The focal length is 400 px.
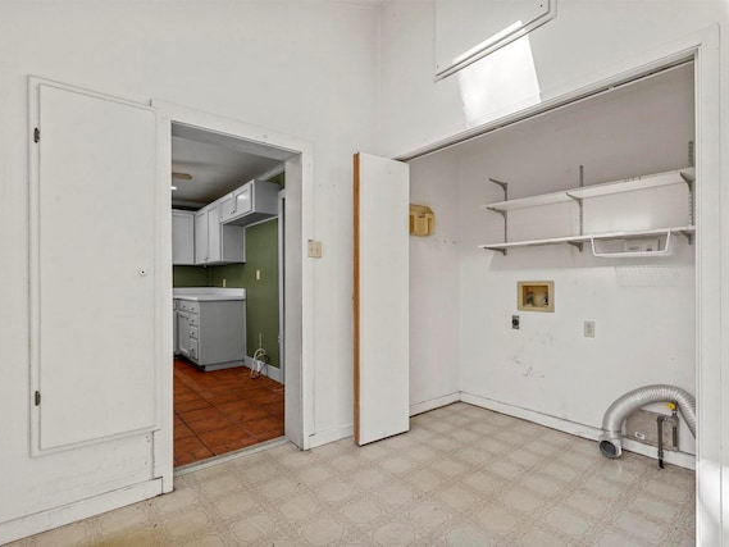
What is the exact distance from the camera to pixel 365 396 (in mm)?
2688

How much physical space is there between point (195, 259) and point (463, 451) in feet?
16.4

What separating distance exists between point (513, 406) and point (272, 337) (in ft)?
9.02

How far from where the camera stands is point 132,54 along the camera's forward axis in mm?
2002

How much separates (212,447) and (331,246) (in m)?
1.57

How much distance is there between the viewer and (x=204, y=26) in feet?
7.30

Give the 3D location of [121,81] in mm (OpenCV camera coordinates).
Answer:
(-1197, -946, 1969)

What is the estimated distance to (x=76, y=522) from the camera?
1835mm

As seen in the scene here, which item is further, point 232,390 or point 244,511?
point 232,390

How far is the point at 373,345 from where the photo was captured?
2.73 metres

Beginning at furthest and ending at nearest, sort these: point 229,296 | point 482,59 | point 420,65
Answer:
point 229,296
point 420,65
point 482,59

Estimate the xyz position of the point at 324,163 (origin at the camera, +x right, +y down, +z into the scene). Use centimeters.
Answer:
(-27, -76, 272)

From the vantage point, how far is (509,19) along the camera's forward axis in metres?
2.13

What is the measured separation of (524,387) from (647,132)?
6.57 feet

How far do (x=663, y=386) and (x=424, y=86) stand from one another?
239cm

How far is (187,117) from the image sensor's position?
2159 mm

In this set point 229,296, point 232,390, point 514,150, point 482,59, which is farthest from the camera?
point 229,296

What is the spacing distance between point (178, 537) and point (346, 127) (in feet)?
8.35

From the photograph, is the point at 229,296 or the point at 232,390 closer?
the point at 232,390

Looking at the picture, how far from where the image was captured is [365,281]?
270cm

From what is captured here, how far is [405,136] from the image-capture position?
9.16ft

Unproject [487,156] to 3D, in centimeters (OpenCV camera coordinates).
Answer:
(108, -102, 346)

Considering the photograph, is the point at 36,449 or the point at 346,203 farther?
the point at 346,203
